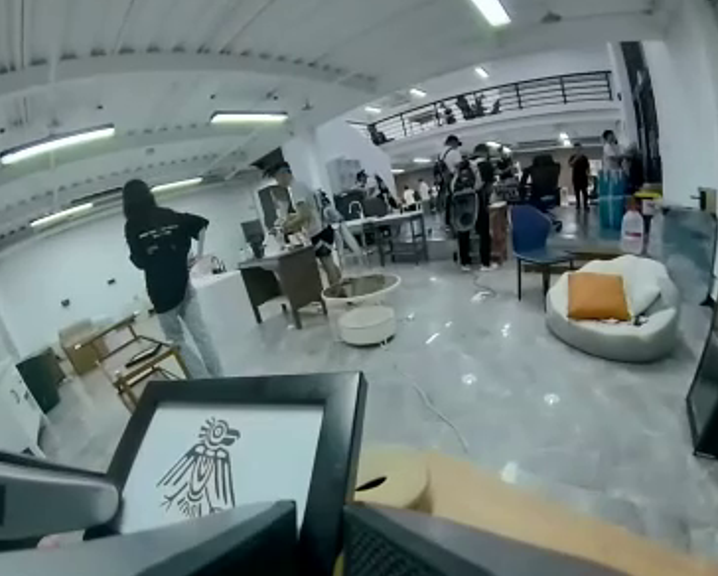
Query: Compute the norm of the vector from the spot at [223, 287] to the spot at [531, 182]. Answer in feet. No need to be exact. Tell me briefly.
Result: Roughly 15 feet in a straight line.
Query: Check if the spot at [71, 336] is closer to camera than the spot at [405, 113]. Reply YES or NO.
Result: YES
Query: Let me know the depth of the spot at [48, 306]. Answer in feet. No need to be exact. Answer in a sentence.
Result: The spot at [48, 306] sits about 14 feet away.
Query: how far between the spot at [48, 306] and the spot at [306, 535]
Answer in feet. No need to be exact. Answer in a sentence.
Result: They're about 24 feet apart.
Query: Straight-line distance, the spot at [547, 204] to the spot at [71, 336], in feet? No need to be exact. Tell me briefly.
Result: Best guess: 24 feet.
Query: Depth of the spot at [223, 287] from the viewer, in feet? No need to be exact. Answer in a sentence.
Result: I'd estimate 12 feet.
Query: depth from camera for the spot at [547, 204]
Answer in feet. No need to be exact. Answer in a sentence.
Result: The depth is 14 feet.
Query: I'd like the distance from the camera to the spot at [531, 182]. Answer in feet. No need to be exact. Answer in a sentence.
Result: The spot at [531, 182] sits about 14 feet away.
